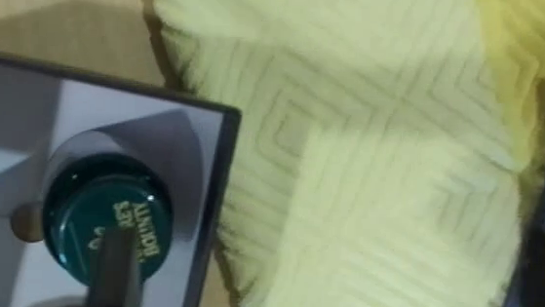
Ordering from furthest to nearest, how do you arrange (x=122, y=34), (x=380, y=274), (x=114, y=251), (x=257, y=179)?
(x=380, y=274) > (x=257, y=179) > (x=122, y=34) > (x=114, y=251)

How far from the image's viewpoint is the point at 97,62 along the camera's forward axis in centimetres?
33.2

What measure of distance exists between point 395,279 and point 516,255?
71mm

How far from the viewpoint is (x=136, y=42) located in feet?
1.103

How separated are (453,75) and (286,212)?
0.365 ft

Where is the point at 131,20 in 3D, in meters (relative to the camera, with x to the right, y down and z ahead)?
(-0.067, -0.062, 0.334)

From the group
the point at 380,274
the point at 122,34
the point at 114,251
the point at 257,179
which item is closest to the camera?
the point at 114,251

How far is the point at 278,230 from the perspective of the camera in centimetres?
36.2

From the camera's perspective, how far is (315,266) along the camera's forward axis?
0.370 meters

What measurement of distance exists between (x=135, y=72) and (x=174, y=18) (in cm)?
3.2

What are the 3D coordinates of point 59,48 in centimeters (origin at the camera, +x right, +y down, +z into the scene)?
(-9.9, -4.9, 32.6)

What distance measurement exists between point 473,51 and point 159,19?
161mm

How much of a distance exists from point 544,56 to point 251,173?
0.167m

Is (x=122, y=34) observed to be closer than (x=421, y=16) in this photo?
Yes

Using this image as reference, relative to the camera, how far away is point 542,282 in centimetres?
15.8

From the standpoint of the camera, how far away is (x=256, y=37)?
1.133ft

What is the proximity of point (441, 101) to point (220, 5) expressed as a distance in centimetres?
12.5

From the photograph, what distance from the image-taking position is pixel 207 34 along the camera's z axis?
337 millimetres

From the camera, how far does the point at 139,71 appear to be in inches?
13.34

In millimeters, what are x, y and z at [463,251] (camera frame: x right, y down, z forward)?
(101, 53, 393)

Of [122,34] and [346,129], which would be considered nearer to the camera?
[122,34]

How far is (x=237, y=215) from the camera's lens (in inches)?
13.93

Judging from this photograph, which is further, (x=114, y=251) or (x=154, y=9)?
(x=154, y=9)
